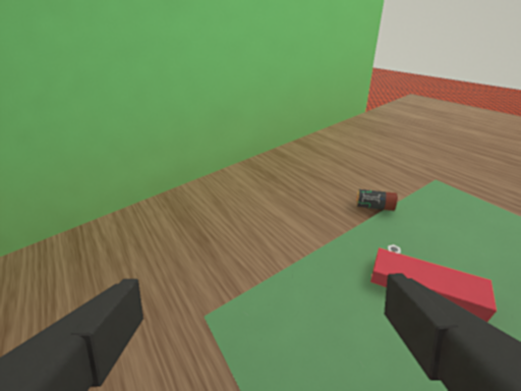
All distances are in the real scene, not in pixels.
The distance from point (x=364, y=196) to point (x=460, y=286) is 15.2 centimetres.
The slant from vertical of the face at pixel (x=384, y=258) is 90°.
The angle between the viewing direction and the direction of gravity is 54°.
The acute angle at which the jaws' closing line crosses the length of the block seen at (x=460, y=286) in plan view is 28°.
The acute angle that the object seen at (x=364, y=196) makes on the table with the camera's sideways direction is 16°.
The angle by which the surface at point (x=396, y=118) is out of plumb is 90°.
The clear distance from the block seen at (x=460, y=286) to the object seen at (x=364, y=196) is 8.6 centimetres.
